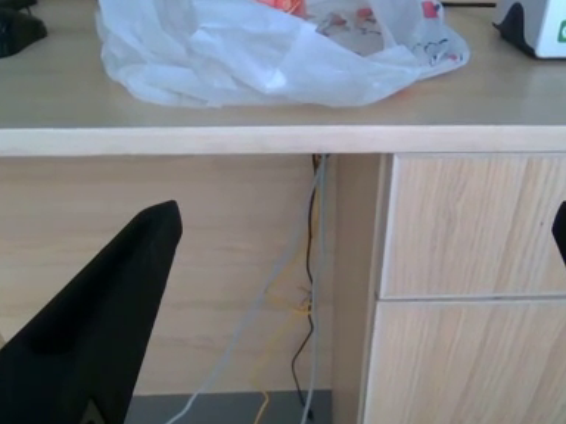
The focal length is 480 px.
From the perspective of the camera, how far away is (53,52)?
0.458m

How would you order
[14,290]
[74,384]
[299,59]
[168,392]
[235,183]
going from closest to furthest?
[74,384] → [299,59] → [235,183] → [14,290] → [168,392]

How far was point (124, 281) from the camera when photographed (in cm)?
9.7

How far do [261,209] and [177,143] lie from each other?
0.544 meters

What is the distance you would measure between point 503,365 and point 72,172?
29.15 inches

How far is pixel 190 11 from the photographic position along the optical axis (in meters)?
0.265

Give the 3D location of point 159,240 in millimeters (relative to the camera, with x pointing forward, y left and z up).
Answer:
(118, 29, -7)

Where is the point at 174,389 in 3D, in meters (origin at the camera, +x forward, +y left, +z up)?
(1.217, 0.273, -0.449)

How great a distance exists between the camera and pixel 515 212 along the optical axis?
14.24 inches

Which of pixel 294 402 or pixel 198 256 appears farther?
pixel 294 402

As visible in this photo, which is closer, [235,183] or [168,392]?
[235,183]

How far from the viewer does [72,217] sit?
0.919 m

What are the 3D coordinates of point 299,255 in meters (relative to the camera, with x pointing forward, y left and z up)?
(0.932, -0.032, -0.085)

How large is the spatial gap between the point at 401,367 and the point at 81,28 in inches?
18.87

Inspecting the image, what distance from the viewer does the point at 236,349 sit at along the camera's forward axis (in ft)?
3.689

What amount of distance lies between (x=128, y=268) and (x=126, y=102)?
28.5 centimetres

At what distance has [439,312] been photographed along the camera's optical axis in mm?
433

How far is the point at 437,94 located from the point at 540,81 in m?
0.095

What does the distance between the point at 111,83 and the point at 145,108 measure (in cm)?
6.1

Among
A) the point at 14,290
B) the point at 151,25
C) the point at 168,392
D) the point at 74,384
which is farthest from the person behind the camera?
the point at 168,392

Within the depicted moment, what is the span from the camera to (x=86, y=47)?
0.467 m

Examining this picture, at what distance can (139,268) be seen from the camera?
0.105 metres
